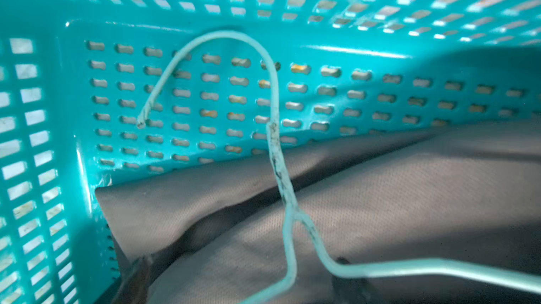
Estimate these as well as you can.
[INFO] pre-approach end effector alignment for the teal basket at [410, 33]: Right 7.7 centimeters / up 7.9 centimeters
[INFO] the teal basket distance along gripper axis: 5.2 centimeters
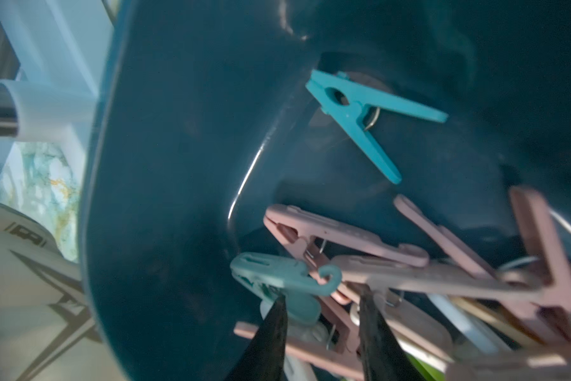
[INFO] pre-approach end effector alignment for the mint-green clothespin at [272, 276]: Left 2.1 centimeters / up 1.0 centimeters
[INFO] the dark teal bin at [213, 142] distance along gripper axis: 2.7 centimeters
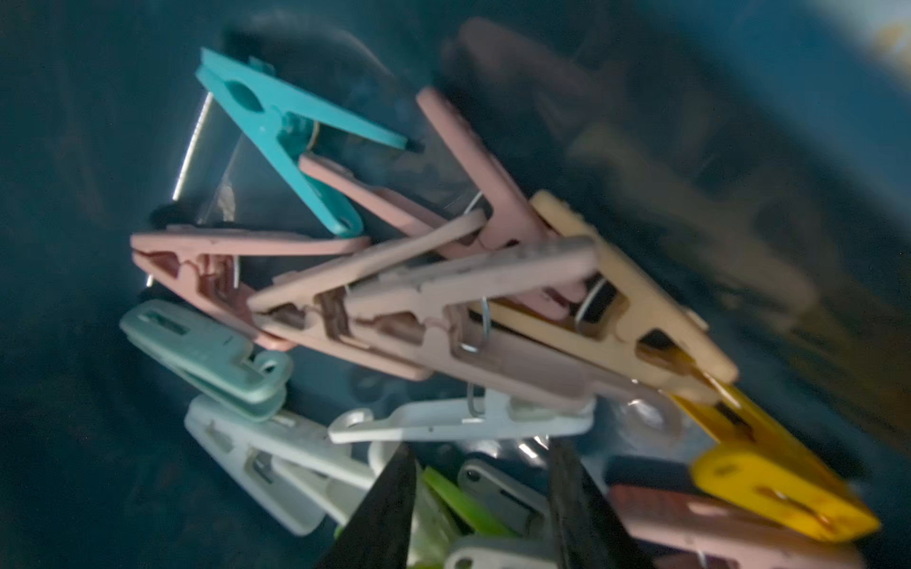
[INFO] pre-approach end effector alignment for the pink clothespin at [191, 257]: Left 8.1 centimeters / up 5.2 centimeters
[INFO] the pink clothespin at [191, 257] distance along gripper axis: 2.0 centimeters
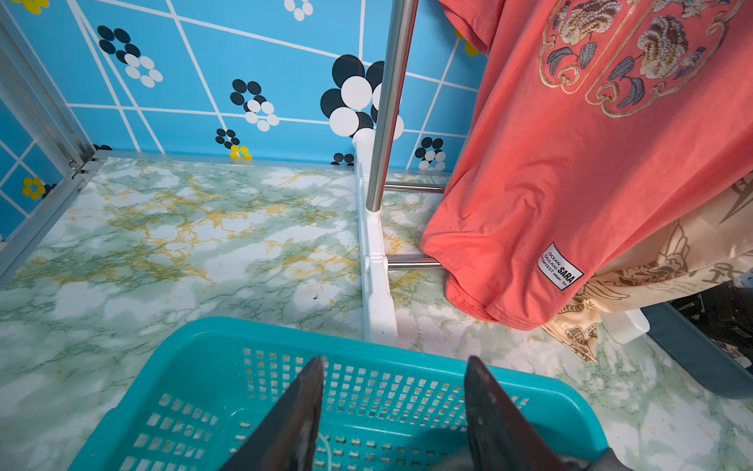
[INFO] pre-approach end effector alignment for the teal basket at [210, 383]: Left 15.2 centimeters / down 12.8 centimeters
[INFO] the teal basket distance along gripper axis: 7.9 centimeters
